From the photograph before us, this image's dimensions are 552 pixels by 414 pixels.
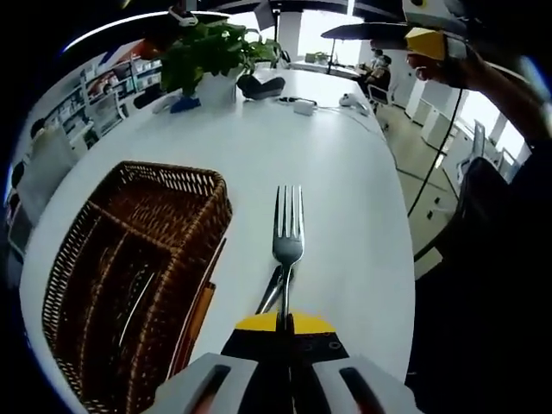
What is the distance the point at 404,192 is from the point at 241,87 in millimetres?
1531

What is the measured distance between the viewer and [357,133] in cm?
38.7

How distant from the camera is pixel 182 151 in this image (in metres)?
0.30

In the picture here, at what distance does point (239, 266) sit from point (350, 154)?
0.28 m

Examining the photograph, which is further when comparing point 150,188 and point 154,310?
point 150,188

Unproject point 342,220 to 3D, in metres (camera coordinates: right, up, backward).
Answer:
(0.072, 0.004, -0.223)

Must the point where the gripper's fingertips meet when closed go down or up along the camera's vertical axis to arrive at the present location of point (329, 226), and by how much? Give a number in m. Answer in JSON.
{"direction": "up", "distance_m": 0.047}

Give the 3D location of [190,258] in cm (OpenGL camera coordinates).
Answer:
(-8.4, -3.0, -14.1)

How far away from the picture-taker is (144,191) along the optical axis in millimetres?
227

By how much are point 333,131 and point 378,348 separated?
417 mm

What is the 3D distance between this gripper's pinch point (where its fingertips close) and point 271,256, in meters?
0.07

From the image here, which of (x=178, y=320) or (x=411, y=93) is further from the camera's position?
(x=411, y=93)

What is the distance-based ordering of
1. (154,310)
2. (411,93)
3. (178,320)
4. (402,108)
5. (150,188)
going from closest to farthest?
(154,310)
(178,320)
(150,188)
(411,93)
(402,108)

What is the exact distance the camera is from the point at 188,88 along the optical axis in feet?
1.24

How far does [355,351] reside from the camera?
0.436 feet

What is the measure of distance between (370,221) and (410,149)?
252.7 centimetres

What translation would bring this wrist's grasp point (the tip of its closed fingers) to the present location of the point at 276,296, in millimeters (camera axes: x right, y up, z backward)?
(-7, -18, -39)

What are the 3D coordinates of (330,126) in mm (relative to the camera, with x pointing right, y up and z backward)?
(110, 239, -393)

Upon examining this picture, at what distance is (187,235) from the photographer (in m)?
0.14

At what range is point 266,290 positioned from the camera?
0.542 feet

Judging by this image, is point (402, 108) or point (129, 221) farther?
point (402, 108)

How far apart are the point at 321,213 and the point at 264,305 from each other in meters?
0.13

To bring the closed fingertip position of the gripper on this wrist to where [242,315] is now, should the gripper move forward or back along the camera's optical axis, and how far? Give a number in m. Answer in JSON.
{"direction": "forward", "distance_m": 0.027}

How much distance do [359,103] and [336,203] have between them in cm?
48.2

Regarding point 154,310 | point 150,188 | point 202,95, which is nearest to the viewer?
point 154,310

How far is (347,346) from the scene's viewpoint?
0.14 metres

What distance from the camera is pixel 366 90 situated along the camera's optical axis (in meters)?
1.90
